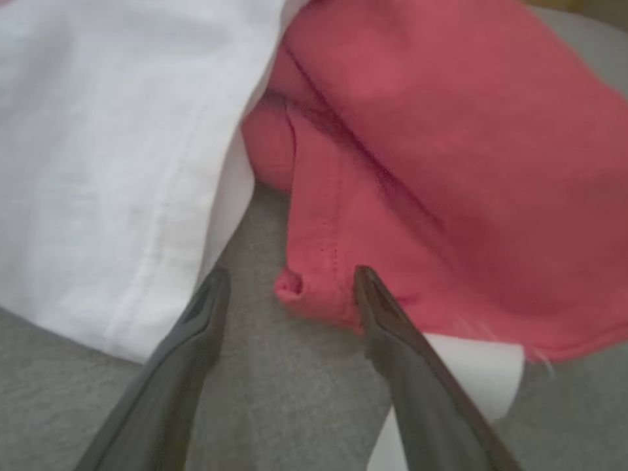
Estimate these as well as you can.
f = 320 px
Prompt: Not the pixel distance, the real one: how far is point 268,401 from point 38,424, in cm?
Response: 6.1 cm or so.

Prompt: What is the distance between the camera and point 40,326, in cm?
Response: Somewhere near 8.4 cm.

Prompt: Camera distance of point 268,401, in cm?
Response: About 9.1 cm.

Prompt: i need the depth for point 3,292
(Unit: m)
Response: The camera is 0.081 m from point 3,292.

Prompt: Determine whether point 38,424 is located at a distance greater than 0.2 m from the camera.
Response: no

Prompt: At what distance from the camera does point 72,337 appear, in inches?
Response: 3.2 in from the camera.

